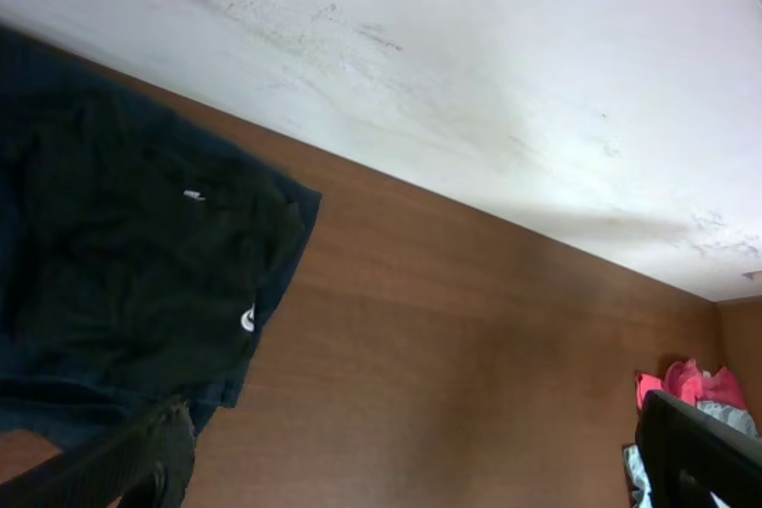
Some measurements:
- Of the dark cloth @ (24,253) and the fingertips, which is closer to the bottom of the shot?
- the fingertips
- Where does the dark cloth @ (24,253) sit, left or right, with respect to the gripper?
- left
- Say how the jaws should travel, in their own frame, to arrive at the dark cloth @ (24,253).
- 9.5 inches to the left, 1.9 inches down, 7.0 inches forward
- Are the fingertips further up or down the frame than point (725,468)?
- up
